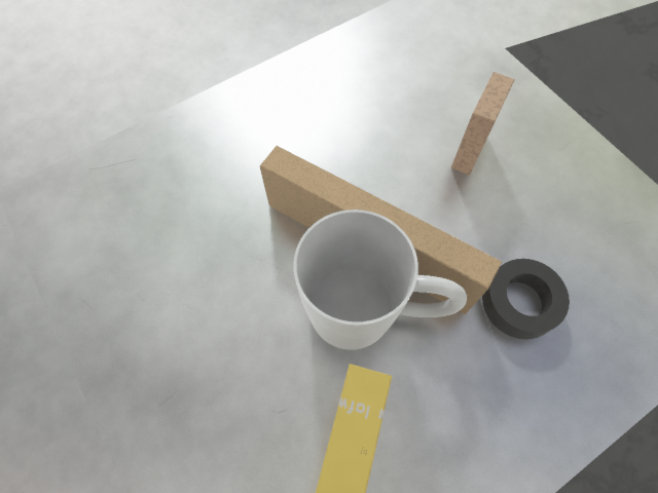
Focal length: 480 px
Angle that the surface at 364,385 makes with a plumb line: 90°
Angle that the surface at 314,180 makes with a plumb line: 90°
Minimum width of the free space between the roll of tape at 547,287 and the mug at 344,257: 1.4 in
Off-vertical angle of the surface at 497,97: 90°
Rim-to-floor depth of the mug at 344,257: 3.1 in
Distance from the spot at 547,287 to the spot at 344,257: 5.8 in
